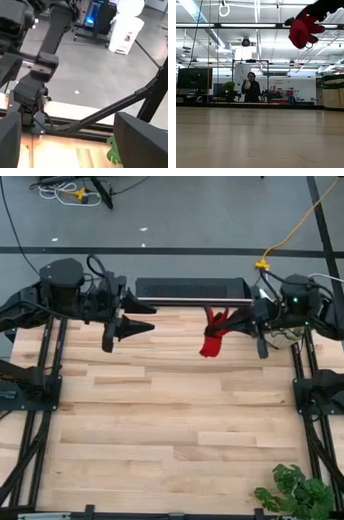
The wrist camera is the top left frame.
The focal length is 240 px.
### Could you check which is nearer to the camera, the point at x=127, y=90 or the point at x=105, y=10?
point at x=127, y=90

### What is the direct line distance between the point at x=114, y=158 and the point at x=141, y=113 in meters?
0.18

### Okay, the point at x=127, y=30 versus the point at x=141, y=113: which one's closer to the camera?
point at x=141, y=113

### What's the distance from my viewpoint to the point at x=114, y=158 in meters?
0.67

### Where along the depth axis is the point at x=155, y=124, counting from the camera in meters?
2.67

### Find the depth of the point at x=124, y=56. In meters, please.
4.18

